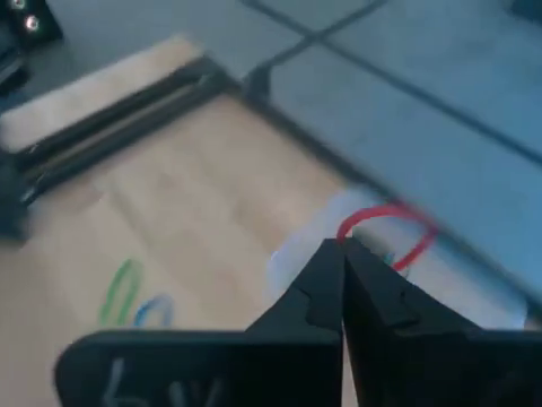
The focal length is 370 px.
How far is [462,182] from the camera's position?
147.4 centimetres

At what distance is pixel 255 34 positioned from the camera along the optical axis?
213.2 cm

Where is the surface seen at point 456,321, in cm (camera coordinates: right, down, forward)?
(3.3, 2.1, 6.2)

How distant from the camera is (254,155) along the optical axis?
508 millimetres

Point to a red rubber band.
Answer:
(395, 230)

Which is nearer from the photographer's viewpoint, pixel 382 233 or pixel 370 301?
pixel 370 301

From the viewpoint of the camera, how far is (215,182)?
0.483 metres

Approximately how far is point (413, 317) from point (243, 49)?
2185 millimetres

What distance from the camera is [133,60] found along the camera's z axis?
2.018 ft

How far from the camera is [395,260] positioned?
40.5 cm

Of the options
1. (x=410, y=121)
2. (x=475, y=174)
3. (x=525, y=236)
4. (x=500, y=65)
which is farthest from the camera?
(x=500, y=65)

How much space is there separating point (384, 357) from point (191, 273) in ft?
1.210

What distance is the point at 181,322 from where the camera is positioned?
0.380 meters

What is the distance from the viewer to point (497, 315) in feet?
1.191

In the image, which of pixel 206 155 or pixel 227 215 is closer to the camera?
pixel 227 215

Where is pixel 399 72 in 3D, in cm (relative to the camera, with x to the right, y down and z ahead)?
(70.0, -71.1, 194.2)

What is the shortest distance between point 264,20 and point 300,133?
6.481 ft

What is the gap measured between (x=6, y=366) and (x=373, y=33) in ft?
7.666
